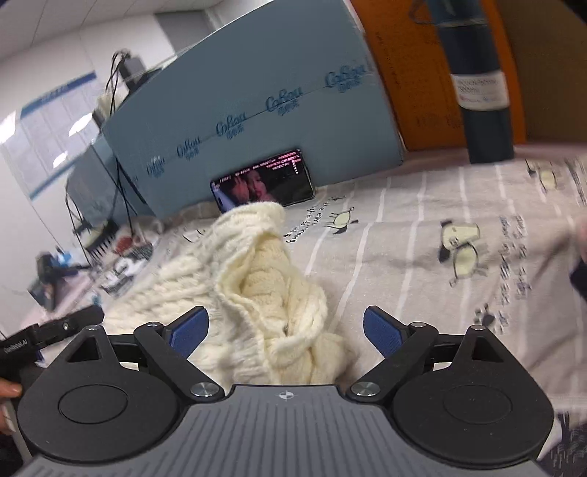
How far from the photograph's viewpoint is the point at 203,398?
5.4 cm

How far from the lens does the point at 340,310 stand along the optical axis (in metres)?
0.201

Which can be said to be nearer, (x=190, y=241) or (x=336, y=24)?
(x=336, y=24)

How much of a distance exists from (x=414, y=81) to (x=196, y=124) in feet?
1.067

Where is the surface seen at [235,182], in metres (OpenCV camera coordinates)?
(-0.084, -0.098, 0.419)

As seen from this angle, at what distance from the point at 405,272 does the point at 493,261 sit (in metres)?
0.072

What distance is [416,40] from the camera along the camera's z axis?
0.250m

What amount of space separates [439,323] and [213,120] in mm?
384

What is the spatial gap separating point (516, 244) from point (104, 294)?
61.9 cm

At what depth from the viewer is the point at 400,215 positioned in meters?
0.262

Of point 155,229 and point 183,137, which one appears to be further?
point 155,229

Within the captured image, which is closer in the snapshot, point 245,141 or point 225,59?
point 225,59

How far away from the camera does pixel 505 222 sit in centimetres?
16.6

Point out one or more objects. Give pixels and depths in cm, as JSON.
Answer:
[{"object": "dark teal bottle", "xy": [477, 80], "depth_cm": 20.0}, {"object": "blue-grey foam board", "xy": [256, 109], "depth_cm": 34.8}, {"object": "sheet", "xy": [421, 228], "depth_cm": 21.5}, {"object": "orange board", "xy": [403, 73], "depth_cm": 29.3}]

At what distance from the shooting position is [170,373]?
60mm

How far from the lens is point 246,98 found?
1.117 feet

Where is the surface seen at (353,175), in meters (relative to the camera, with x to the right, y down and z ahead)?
(0.094, -0.100, 0.383)

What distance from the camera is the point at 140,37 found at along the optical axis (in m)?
2.100
